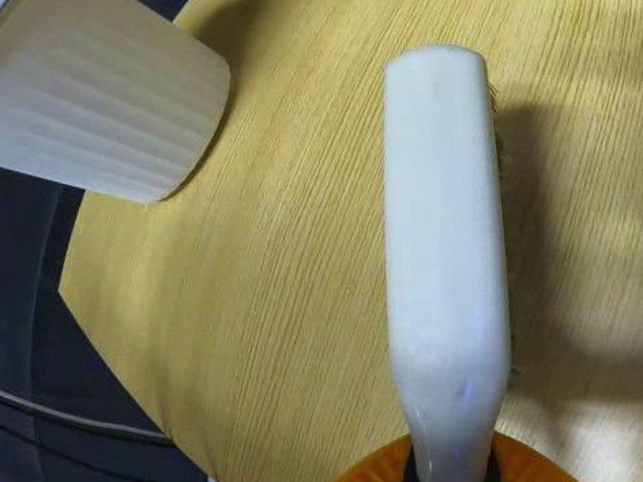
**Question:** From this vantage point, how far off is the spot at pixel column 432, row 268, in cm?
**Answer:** 9.8 centimeters.

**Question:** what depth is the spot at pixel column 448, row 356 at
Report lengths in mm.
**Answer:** 93 millimeters.

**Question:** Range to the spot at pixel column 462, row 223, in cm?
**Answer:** 9.8 centimeters.

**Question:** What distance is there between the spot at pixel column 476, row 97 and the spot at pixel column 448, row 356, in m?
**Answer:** 0.075 meters.

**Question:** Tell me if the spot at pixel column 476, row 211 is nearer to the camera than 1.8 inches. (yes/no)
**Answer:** No.

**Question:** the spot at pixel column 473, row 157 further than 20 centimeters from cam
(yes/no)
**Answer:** No.

